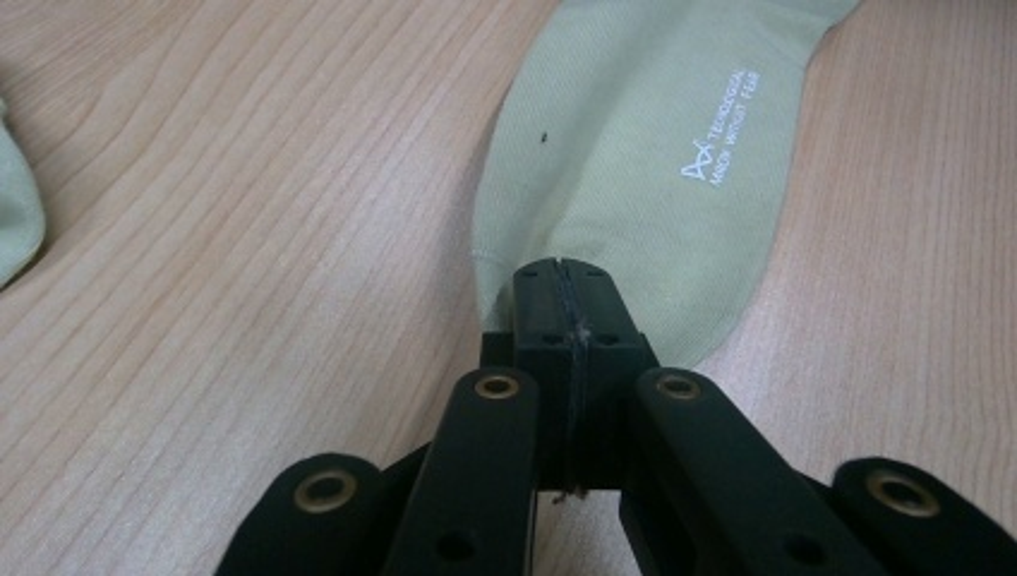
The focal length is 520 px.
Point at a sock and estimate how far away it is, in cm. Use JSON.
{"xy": [634, 181], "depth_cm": 11.6}
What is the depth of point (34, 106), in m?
0.132
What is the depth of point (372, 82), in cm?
14.1
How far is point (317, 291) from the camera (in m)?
0.115
